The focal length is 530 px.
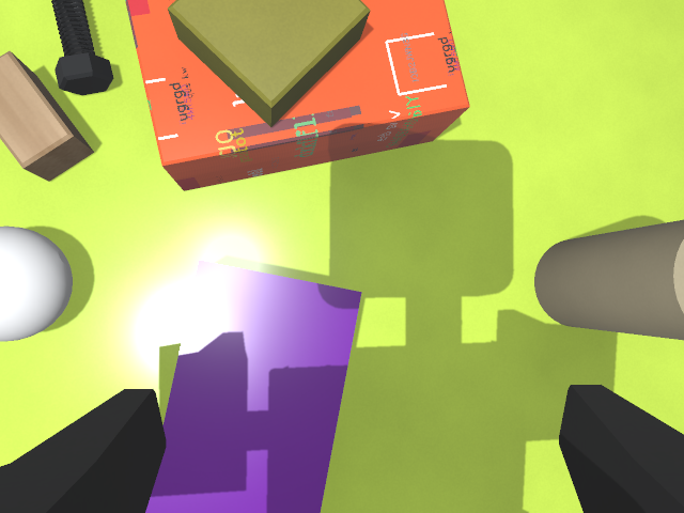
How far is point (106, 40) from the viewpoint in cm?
18.9

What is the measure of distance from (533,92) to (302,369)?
0.141 m

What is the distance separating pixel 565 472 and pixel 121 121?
0.209 meters

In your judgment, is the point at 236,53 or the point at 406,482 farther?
the point at 406,482

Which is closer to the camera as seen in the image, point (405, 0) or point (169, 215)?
point (405, 0)

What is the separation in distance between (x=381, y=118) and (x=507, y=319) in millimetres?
94

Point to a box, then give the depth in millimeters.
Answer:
[327,123], 157 millimeters

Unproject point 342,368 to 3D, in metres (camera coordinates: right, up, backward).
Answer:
(0.000, -0.034, -0.162)

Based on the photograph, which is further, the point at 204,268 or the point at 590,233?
the point at 590,233

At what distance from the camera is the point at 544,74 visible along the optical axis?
211 millimetres

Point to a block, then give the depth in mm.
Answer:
(254,394), 158 mm

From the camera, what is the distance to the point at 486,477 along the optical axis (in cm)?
19.7

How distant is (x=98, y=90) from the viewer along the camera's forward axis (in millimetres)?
185

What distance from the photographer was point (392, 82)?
16.0cm

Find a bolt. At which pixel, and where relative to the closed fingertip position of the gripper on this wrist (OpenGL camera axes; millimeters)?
[78, 51], offset (-91, 97, -81)

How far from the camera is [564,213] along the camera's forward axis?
0.684 ft

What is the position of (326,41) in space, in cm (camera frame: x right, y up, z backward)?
(-0.4, 5.6, -13.9)

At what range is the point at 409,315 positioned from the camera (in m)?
0.197

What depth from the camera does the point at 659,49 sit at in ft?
0.718

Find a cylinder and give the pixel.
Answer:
(617, 281)

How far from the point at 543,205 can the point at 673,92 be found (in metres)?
0.076
